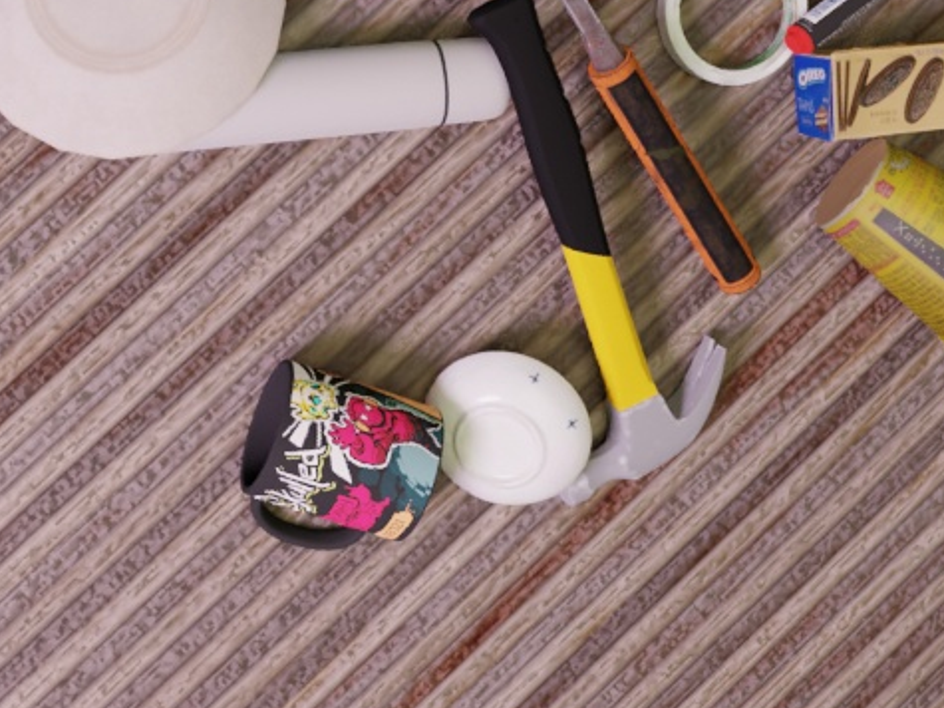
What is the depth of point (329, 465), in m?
1.05
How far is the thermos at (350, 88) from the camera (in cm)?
107.8
